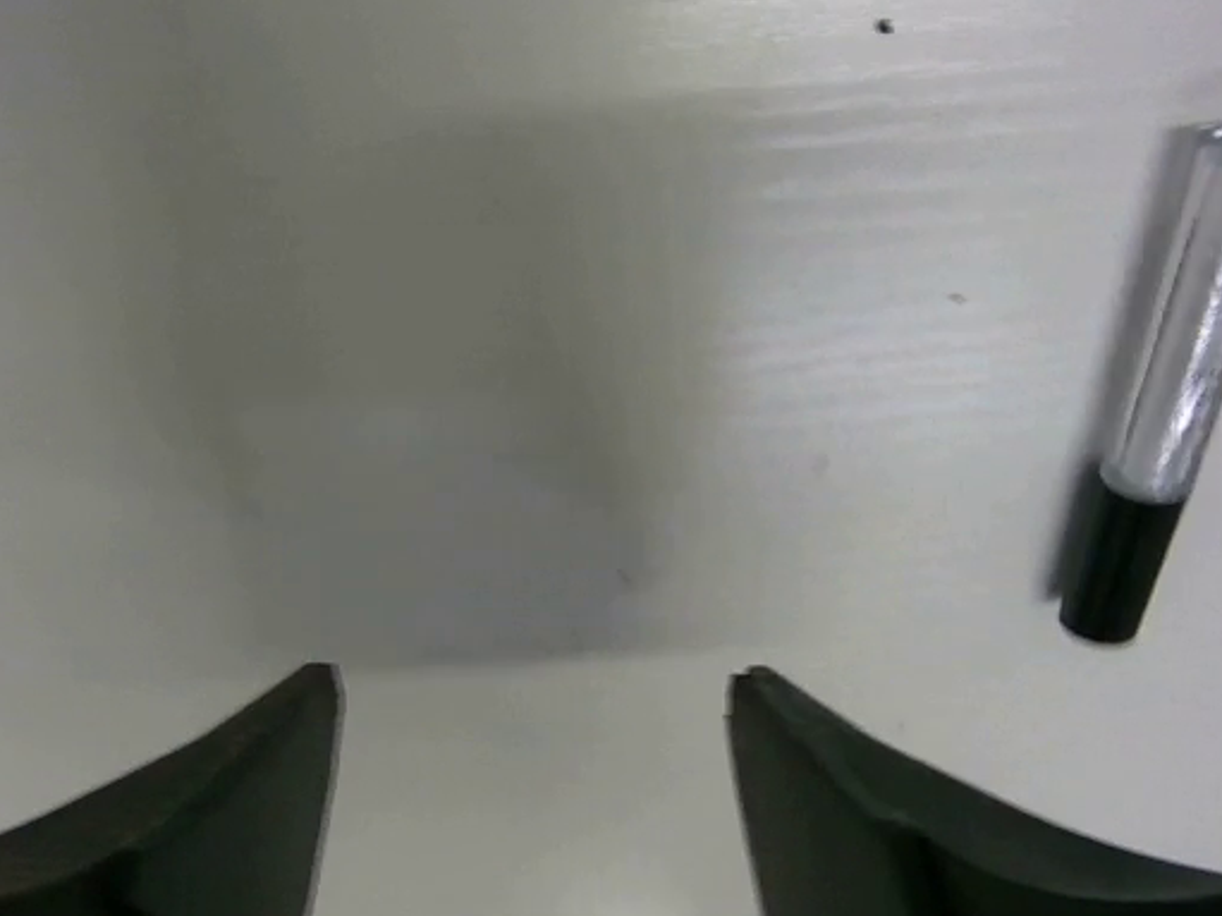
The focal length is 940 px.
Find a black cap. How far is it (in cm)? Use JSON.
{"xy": [1129, 532], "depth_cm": 17.1}
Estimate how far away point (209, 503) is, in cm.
17.4
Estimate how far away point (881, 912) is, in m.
0.082
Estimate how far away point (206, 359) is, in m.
0.157
